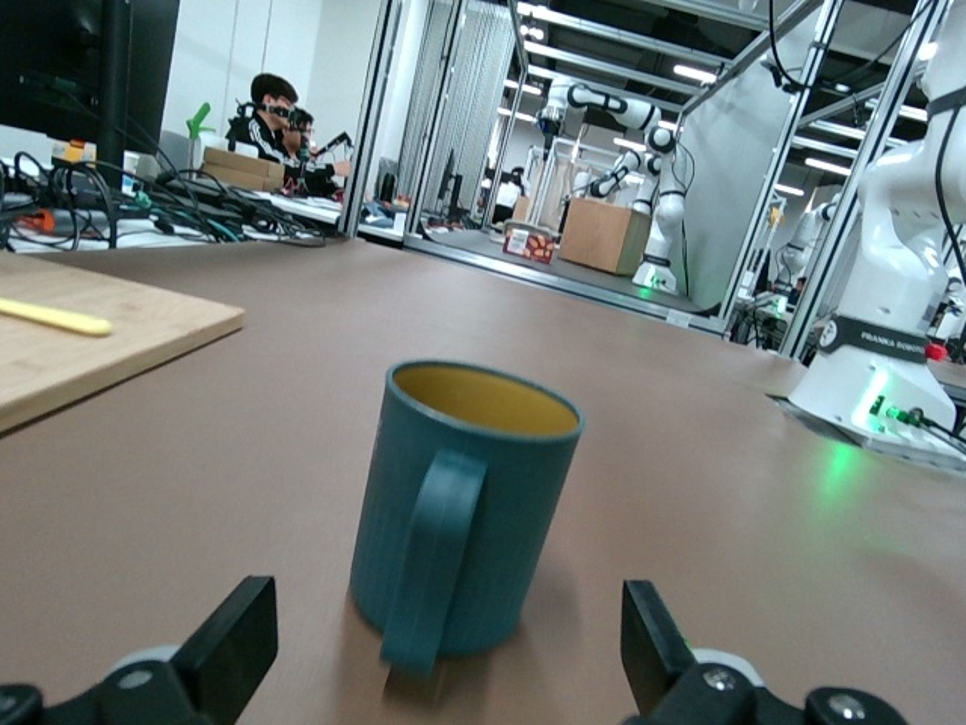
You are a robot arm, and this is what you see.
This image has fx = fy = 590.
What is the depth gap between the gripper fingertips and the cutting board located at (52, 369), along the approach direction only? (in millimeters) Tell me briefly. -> Roughly 172 millimetres.
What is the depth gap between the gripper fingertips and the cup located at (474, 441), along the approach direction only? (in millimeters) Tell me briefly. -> Roughly 40 millimetres.
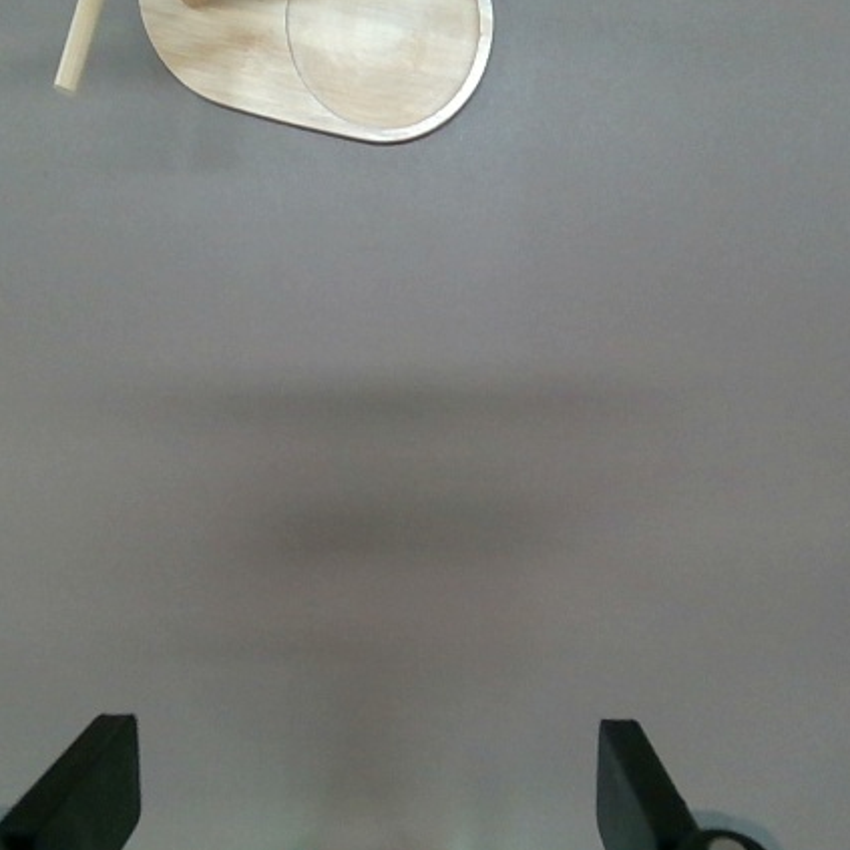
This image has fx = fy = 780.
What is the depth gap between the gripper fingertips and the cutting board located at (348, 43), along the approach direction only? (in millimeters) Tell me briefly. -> Roughly 341 millimetres.
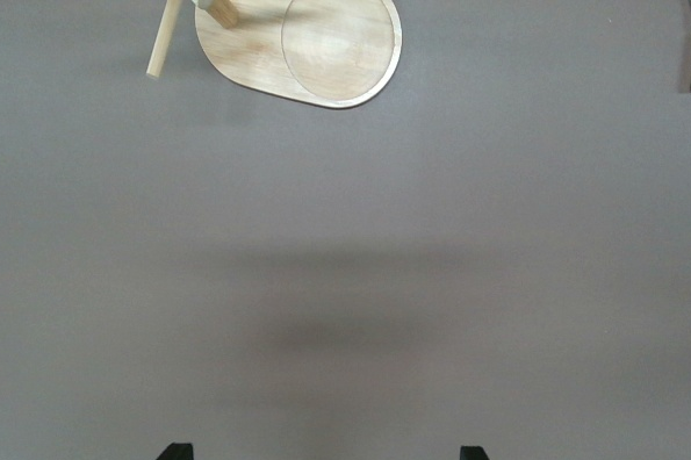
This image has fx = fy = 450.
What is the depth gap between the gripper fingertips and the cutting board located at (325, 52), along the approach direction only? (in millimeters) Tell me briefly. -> Roughly 338 millimetres.
